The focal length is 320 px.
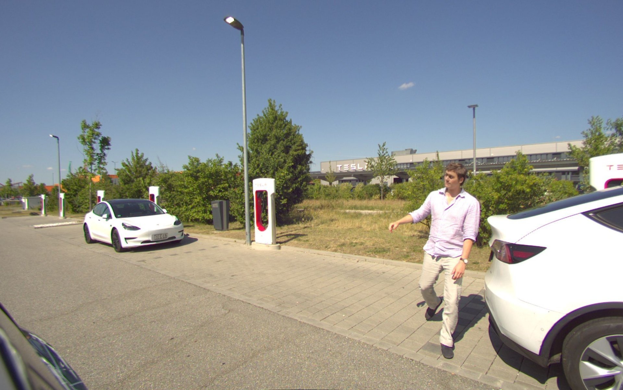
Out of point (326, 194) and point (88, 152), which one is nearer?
point (88, 152)

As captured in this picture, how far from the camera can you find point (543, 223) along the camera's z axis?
2.49m

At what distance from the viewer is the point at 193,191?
15122 millimetres

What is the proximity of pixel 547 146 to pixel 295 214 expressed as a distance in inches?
2344

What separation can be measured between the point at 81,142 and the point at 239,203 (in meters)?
13.2

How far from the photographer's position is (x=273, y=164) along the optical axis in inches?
506

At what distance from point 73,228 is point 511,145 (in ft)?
217

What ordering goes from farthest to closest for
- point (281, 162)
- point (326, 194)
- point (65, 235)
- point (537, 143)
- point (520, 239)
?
point (537, 143) > point (326, 194) > point (65, 235) > point (281, 162) > point (520, 239)

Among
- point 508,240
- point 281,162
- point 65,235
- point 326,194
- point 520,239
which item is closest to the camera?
point 520,239

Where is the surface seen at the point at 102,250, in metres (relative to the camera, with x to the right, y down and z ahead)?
(-6.04, 1.62, 9.57)

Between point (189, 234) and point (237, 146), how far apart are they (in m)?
6.66

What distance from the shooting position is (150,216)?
9.82 metres

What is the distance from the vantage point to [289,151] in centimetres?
1606

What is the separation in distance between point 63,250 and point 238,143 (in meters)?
9.45

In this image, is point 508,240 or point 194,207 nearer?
point 508,240

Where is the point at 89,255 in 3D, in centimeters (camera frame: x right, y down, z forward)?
(-576, 159, 859)

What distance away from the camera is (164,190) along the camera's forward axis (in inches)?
653

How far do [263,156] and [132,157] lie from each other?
21.8 metres

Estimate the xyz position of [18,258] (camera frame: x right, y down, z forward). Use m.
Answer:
(-7.47, 1.61, 8.39)

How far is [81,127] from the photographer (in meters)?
20.0

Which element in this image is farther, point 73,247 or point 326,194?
point 326,194

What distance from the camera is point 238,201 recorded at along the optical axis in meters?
12.7

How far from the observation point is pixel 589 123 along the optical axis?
21863 millimetres
